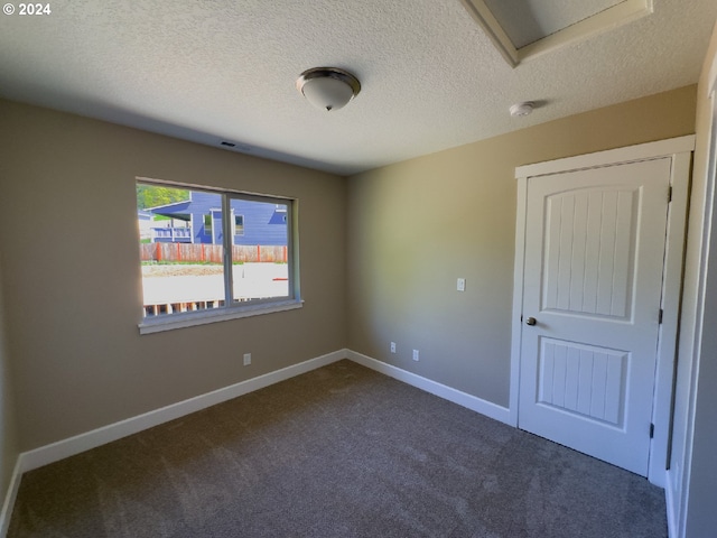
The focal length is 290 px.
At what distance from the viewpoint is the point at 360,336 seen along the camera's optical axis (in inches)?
148

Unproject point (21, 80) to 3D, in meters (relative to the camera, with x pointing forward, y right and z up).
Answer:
(1.59, -1.82, 1.02)

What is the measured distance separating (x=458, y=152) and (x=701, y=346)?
2077 millimetres

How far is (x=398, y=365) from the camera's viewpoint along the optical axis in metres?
3.32

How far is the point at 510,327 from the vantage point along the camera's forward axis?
244 cm

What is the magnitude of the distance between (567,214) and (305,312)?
2690 mm

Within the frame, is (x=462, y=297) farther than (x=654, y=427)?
Yes

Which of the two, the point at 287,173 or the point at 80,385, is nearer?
the point at 80,385

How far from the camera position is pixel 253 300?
10.3ft

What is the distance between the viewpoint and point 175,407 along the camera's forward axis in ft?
8.30

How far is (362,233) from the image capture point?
3.63 meters

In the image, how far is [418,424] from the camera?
8.11ft

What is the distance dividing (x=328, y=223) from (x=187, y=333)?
1924 millimetres

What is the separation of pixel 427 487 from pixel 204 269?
2524 millimetres

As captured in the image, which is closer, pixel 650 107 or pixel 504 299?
pixel 650 107

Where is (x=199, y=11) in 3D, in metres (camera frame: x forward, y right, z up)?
(1.14, -0.61, 1.00)

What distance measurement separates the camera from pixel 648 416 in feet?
6.09

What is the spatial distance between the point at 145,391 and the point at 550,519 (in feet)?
9.55

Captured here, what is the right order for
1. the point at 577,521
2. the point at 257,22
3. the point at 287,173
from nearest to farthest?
1. the point at 257,22
2. the point at 577,521
3. the point at 287,173

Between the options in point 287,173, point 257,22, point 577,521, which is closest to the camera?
point 257,22

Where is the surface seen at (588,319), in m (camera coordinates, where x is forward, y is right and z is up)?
(2.05, 1.61, -0.36)

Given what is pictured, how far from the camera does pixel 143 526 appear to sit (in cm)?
155

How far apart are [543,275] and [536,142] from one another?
1008 mm
